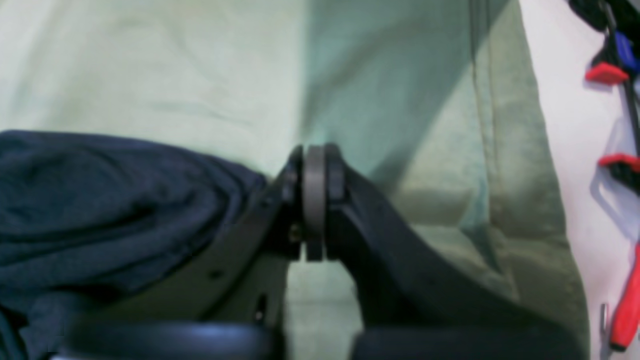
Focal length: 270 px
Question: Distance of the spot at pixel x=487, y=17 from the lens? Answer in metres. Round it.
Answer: 0.21 m

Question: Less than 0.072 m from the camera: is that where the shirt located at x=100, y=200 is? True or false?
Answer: False

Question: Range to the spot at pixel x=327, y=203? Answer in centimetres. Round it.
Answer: 9 cm

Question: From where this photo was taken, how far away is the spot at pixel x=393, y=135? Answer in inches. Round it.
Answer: 7 in

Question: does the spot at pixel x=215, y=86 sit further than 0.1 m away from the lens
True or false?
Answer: True

